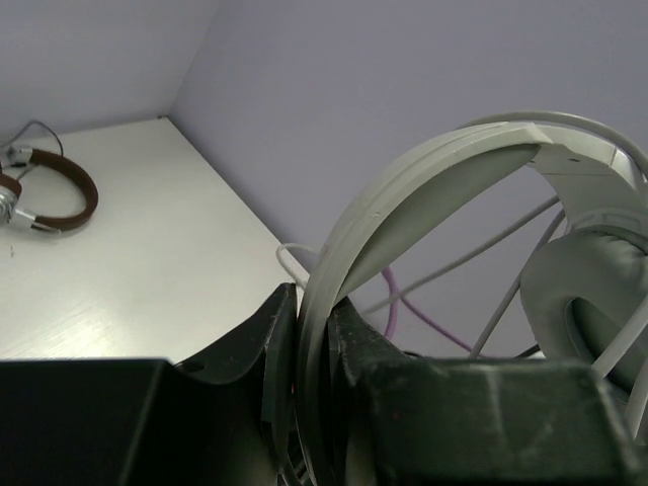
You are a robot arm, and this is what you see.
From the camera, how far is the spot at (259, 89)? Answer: 80.4 centimeters.
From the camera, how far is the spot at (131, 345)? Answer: 58.5 centimeters.
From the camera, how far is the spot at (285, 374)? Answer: 10.4 centimeters.
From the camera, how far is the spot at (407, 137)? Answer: 71.1 centimeters.
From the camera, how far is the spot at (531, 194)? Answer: 65.3 centimeters.
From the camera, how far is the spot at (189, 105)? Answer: 89.9 centimeters.
